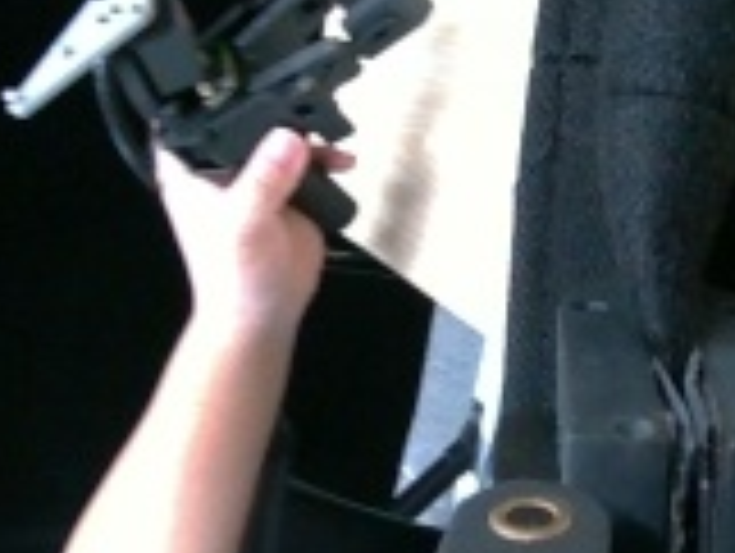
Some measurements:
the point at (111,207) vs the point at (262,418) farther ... The point at (111,207)
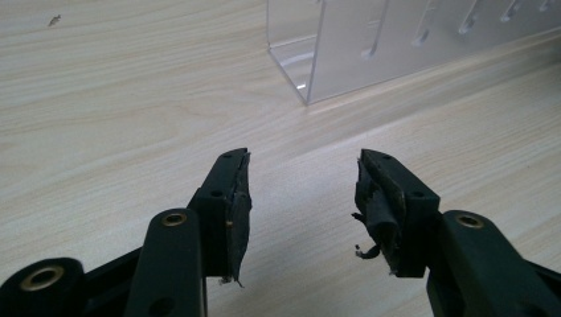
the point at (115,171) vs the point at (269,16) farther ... The point at (269,16)
